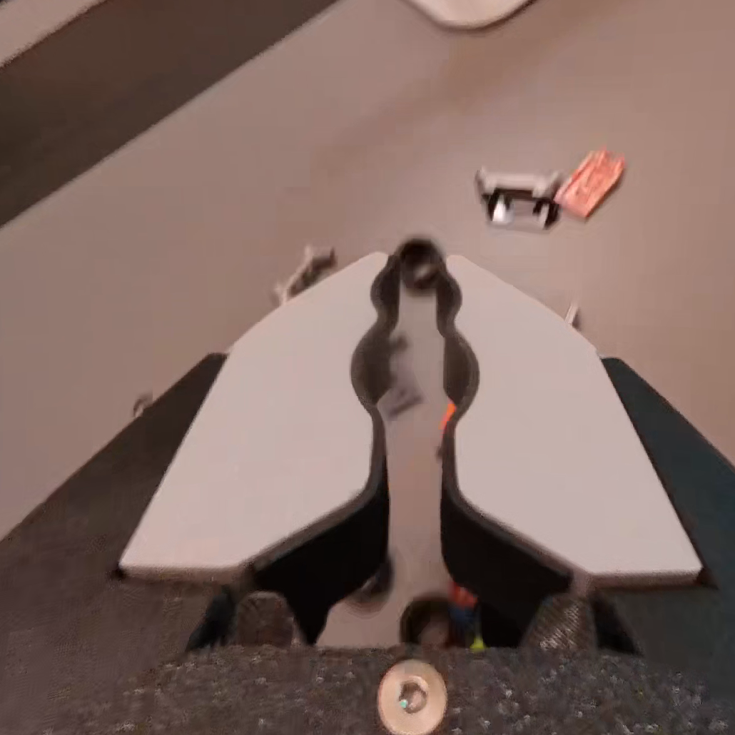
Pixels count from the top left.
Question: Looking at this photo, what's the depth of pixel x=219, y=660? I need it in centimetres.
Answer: 5.6cm

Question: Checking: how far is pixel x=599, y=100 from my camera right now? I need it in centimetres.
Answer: 23.8cm

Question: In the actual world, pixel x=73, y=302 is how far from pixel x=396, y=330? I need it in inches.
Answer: 6.6in

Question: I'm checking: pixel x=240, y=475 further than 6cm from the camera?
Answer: Yes

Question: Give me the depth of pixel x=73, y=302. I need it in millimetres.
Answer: 297mm

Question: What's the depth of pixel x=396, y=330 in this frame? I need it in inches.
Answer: 9.3in

